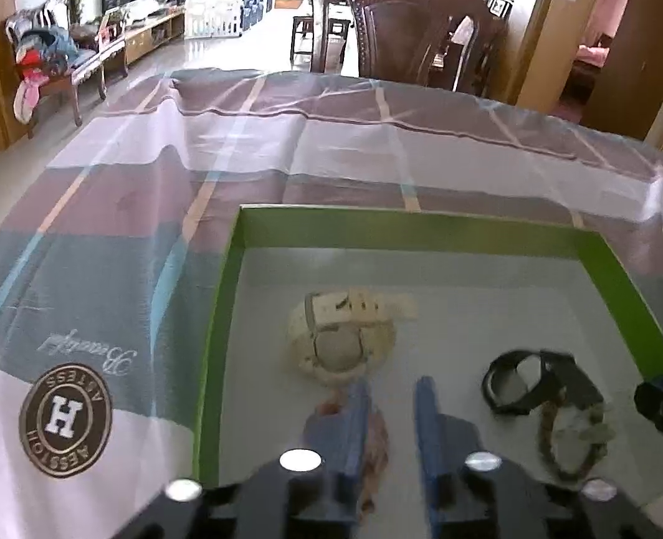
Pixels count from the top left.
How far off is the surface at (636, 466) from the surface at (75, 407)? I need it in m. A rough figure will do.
Straight-line distance, the surface at (75, 407) to the surface at (636, 466): 0.40 m.

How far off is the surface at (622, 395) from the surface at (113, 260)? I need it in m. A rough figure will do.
Straight-line distance, the surface at (113, 260) to the surface at (622, 395): 0.43 m.

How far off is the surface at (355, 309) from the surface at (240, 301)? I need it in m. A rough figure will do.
Straight-line distance, the surface at (240, 301) to the surface at (355, 309): 0.08 m.

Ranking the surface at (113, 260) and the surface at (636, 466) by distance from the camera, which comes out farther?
Measured from the camera, the farther of the surface at (113, 260) and the surface at (636, 466) is the surface at (113, 260).

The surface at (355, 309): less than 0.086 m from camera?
No

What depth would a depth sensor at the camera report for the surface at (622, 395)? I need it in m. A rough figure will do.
Along the camera's viewing axis, the surface at (622, 395) is 0.22 m out.

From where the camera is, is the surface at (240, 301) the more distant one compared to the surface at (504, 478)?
Yes

